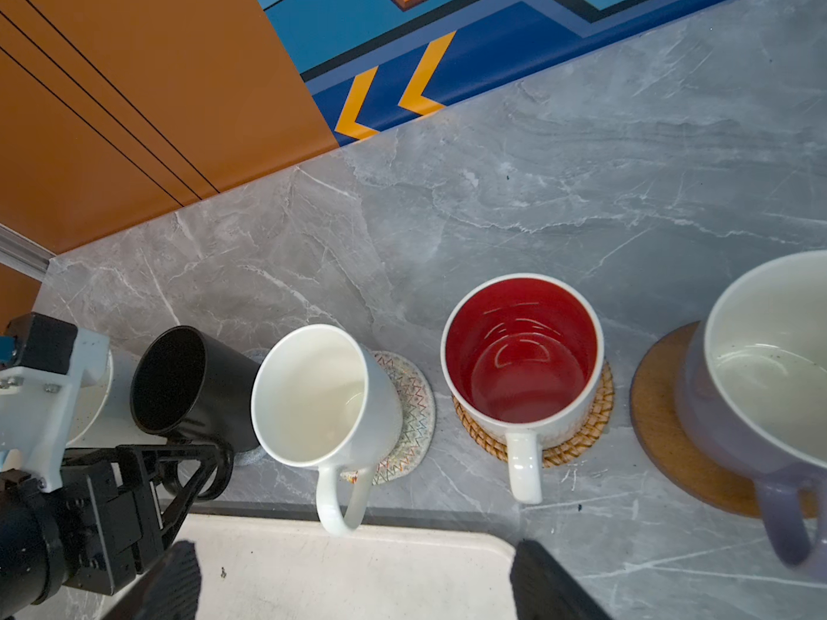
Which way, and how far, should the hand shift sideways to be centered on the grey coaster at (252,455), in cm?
Roughly 9.7 centimetres left.

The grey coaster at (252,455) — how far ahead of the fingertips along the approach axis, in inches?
Estimated 8.7 inches.

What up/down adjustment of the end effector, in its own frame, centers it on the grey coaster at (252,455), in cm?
Go 17.1 centimetres down.

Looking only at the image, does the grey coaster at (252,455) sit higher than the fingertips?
Yes.

